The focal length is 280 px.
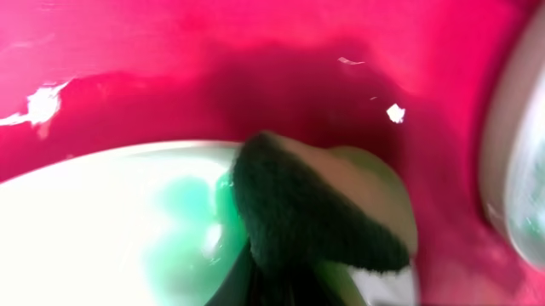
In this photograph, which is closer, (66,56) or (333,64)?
(66,56)

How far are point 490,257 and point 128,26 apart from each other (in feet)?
0.71

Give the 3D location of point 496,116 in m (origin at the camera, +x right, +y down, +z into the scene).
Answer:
(0.102, -0.017, 0.125)

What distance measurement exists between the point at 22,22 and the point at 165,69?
34 mm

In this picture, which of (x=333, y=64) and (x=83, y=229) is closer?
(x=83, y=229)

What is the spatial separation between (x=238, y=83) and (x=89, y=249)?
0.225 feet

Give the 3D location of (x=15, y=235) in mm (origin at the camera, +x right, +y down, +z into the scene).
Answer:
(-72, 23, 77)

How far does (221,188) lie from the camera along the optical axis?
0.09m

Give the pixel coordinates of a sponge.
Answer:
[317,204]

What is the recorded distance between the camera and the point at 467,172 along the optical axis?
140 millimetres

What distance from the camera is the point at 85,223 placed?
81 mm

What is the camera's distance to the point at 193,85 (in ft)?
0.28

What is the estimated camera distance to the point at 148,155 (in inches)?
3.28

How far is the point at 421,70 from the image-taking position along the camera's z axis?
0.12 meters

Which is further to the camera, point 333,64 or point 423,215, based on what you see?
point 423,215

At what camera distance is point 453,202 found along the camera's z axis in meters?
0.14

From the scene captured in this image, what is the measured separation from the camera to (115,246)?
8.5 cm

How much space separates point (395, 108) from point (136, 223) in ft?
0.35
